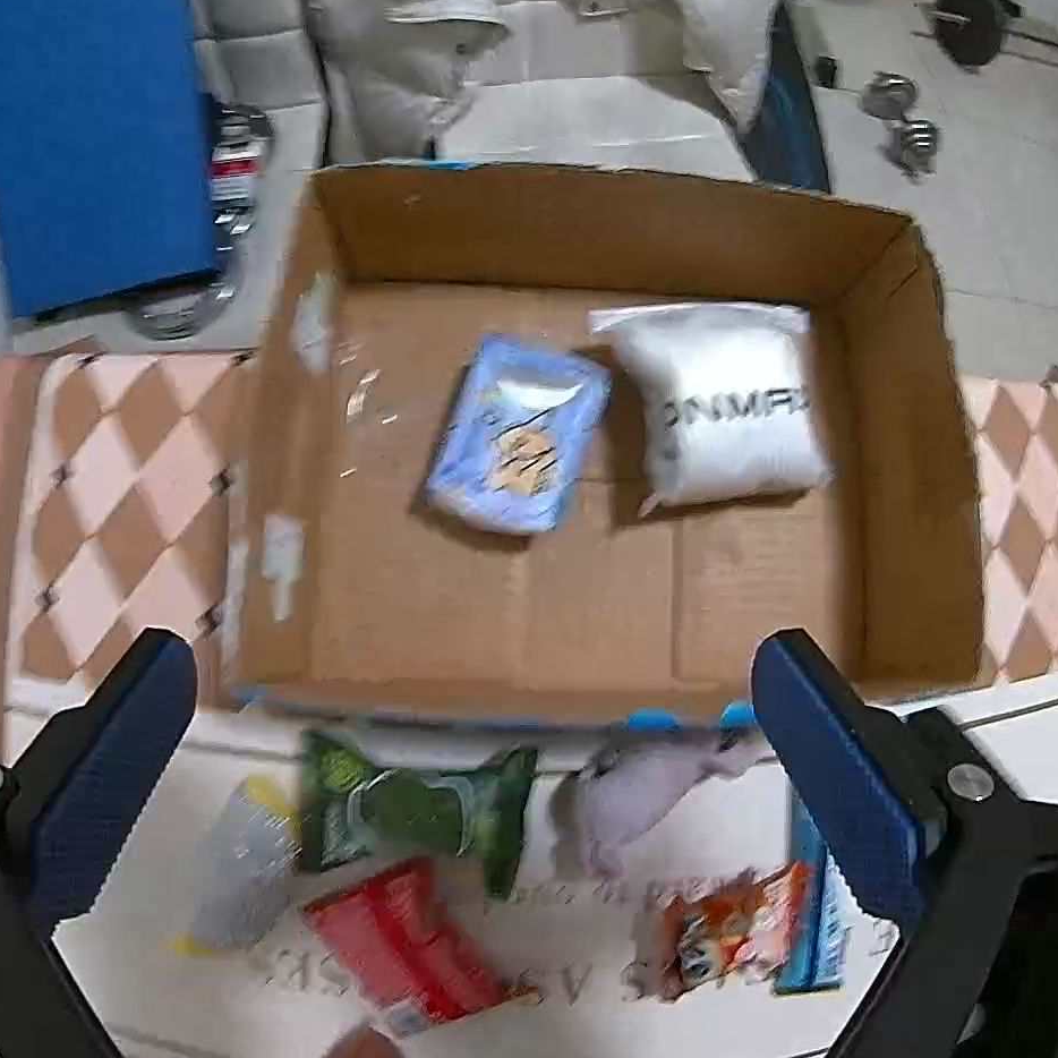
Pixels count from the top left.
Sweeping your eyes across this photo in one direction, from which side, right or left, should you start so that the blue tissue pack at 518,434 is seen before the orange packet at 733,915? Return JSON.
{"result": "left"}
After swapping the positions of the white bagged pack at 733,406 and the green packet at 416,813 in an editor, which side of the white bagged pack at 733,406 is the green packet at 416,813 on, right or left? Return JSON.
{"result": "right"}
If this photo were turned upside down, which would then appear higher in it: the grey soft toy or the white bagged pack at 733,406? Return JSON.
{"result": "the grey soft toy"}
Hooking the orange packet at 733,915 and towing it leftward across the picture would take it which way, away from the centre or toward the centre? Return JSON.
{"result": "toward the centre"}
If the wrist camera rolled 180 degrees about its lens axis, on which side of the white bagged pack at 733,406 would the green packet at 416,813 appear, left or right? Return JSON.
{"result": "right"}
